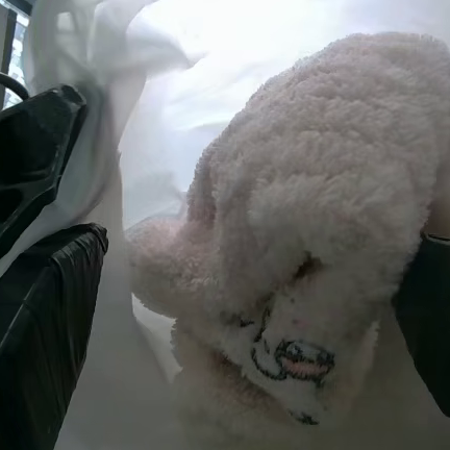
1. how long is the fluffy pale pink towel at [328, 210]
9.8cm
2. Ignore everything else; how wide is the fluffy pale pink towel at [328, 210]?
5.3cm
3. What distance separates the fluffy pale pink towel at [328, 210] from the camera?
7.0cm
